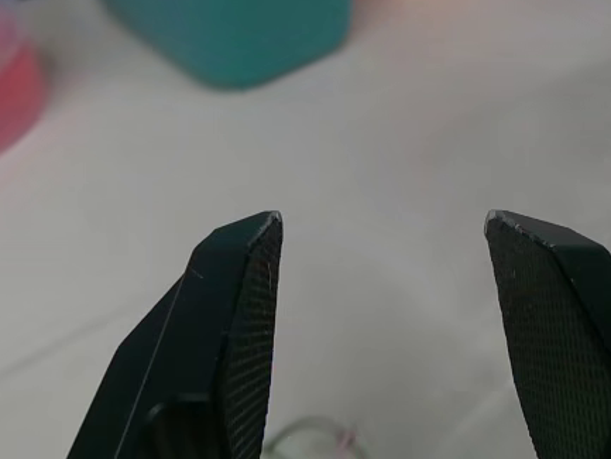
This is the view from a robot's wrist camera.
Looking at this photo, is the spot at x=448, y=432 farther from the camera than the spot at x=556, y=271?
Yep
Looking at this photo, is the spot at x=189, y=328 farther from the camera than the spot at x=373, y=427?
Nope
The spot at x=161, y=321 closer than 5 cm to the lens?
Nope
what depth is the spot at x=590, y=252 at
7.2 cm
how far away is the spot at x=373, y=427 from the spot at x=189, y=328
19.9 cm
